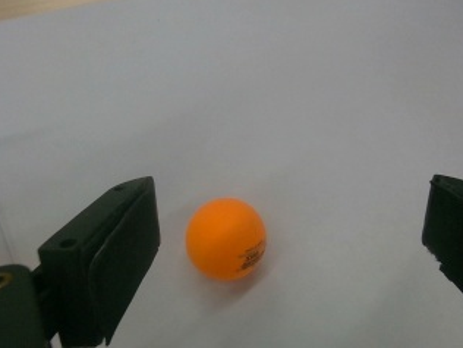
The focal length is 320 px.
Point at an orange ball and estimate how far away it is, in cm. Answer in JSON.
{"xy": [226, 232], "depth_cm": 14.5}
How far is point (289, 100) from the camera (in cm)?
25.1
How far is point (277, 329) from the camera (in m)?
0.16
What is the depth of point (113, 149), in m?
0.20
